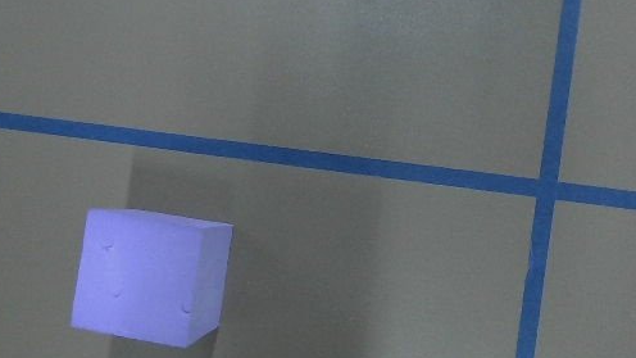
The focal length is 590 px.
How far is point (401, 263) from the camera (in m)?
0.341
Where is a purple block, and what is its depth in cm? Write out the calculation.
Position in the image: (153, 267)
Opposite edges: (79, 266), (224, 288)
Apparent span = √((224 − 79)² + (288 − 266)²) = 147 px
Actual span ≈ 8.0 cm
Depth = focal length × actual span / apparent span = 590 × 8.0 / 147 = 32.1 cm
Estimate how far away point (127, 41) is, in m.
0.364
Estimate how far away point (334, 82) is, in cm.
34.8
